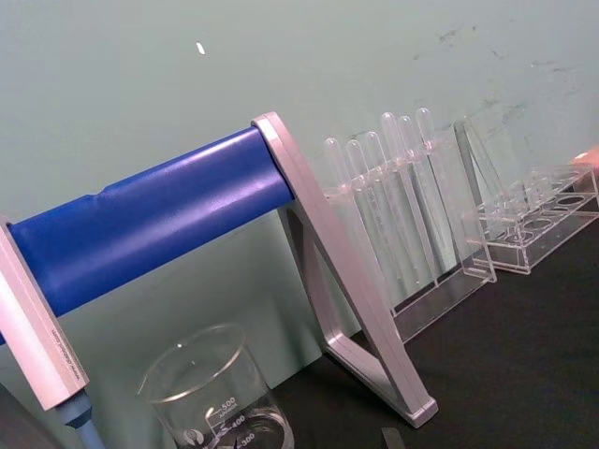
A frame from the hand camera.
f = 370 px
Query: Point (280, 74): less than 20cm from camera? (yes/no)
Result: no
Query: Compared with point (147, 431), is point (420, 112) farther from the camera? (yes/no)
Result: yes
Query: Need depth of point (54, 116) from the camera. [cm]
Result: The distance between the lens and point (54, 116) is 38.0cm.
Query: Point (524, 192) is how far from the camera? [cm]
Result: Point (524, 192) is at a depth of 61.3cm.
Query: what is distance of point (277, 163) to the camera
[cm]
Result: Point (277, 163) lies at roughly 30.0cm from the camera.
Query: quick q: point (263, 150) under 20cm from the cam? (yes/no)
Result: no
Query: Determine the distance from point (54, 116) to point (147, 431). [cm]
Result: The direct distance between point (54, 116) and point (147, 431) works out to 36.7cm.
Query: Point (280, 74) is how far from point (420, 112)? [cm]
Result: The distance separating point (420, 112) and point (280, 74) is roughly 21.3cm.
